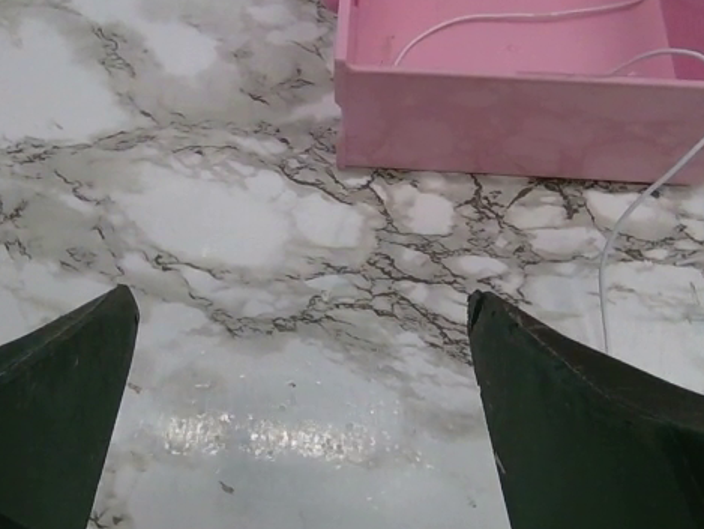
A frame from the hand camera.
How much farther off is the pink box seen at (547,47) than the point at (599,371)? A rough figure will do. Something like 20 centimeters.
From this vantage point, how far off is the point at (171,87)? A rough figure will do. 29 centimeters or so.
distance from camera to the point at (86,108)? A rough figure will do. 28 centimeters, roughly.
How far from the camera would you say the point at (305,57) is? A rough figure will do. Roughly 30 centimeters from the viewpoint.
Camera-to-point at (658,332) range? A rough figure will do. That's 25 centimeters.
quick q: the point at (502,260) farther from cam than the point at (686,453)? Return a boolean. True
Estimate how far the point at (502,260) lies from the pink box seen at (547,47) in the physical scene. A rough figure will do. It comes to 12 centimeters.
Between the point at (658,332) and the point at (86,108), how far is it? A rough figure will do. Around 28 centimeters, point to point.
